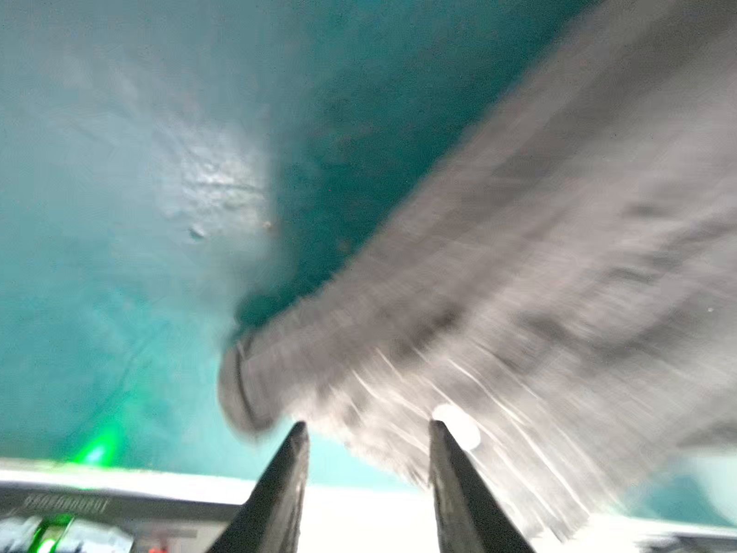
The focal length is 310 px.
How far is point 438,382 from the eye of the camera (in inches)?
4.53

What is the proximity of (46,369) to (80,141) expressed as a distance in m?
0.086

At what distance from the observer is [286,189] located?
78 mm

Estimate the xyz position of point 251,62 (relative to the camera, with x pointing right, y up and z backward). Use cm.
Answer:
(-2.4, 4.1, -6.2)

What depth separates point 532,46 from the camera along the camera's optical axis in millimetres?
64

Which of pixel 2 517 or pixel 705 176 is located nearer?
pixel 705 176

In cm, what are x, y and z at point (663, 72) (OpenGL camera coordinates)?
(6.2, 4.0, -6.4)

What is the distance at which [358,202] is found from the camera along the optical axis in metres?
0.081

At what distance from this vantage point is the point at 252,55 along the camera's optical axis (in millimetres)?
62

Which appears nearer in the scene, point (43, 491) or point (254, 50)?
point (254, 50)

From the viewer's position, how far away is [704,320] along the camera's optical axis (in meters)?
0.103

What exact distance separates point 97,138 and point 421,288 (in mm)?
87

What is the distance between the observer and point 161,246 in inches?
3.33

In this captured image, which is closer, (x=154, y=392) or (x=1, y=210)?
(x=1, y=210)

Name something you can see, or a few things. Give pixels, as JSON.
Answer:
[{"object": "white button", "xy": [457, 426]}]

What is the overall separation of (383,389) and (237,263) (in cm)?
6.6

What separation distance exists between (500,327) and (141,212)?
110mm

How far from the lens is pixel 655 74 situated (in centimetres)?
6.4
